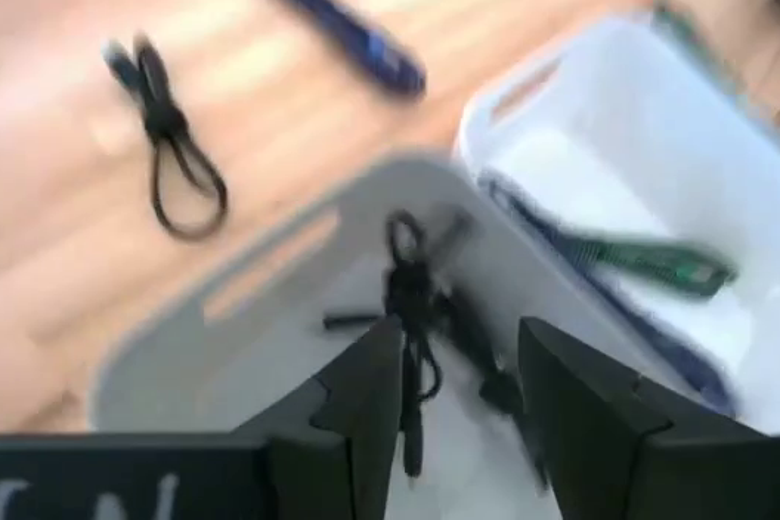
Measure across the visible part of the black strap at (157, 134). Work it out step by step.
Physical span ≈ 10.6 cm
Opposite edges: (113, 45), (208, 235)
Apparent span = √((208 − 113)² + (235 − 45)²) = 212 px
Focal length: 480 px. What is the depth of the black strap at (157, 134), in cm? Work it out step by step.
Depth = focal length × physical span ÷ apparent span = 480 × 10.6 ÷ 212 = 24.0 cm
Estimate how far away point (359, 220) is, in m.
0.188
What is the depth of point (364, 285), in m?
0.227
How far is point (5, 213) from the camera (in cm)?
20.7
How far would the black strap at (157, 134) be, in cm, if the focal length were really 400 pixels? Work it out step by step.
Depth = focal length × physical span ÷ apparent span = 400 × 10.6 ÷ 212 = 20.0 cm
